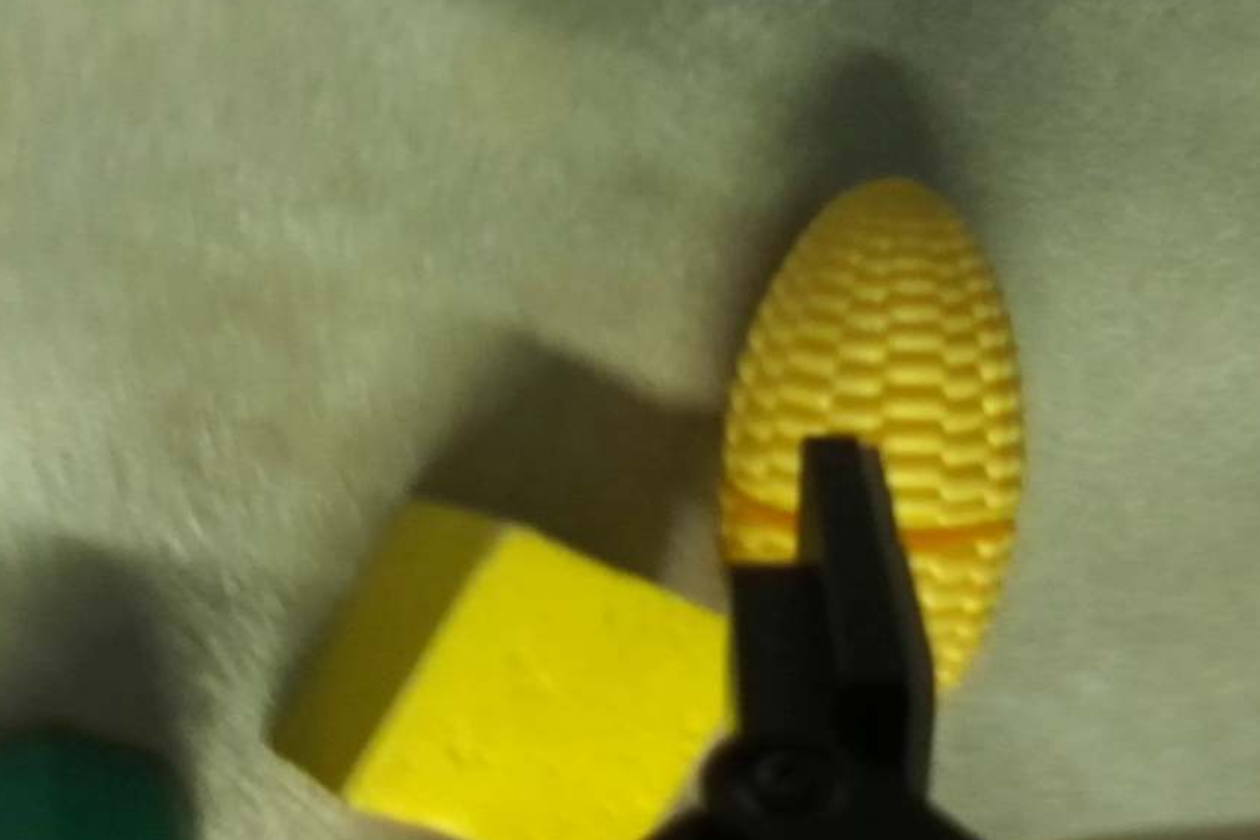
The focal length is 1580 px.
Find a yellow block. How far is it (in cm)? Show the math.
Location: (503, 715)
Edge pixels: (452, 834), (573, 553)
Span in pixels = sqrt((573 - 452)**2 + (834 - 553)**2) = 306 px
Actual span ~ 3.7 cm
Depth = focal length * actual span / span in pixels = 1580 * 3.7 / 306 = 19.1 cm
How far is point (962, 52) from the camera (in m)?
0.207
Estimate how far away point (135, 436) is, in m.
0.183
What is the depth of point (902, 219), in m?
0.191
